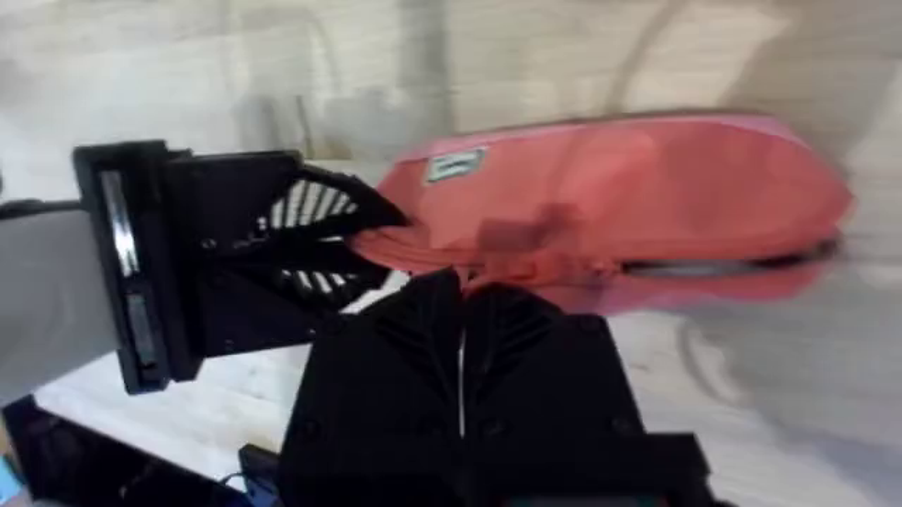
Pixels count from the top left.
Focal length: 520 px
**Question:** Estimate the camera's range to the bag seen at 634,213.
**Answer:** ~22.4 cm.

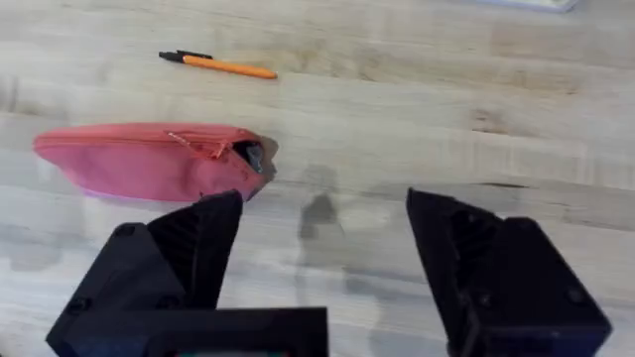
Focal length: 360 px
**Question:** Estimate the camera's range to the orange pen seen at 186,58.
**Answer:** ~43.7 cm.

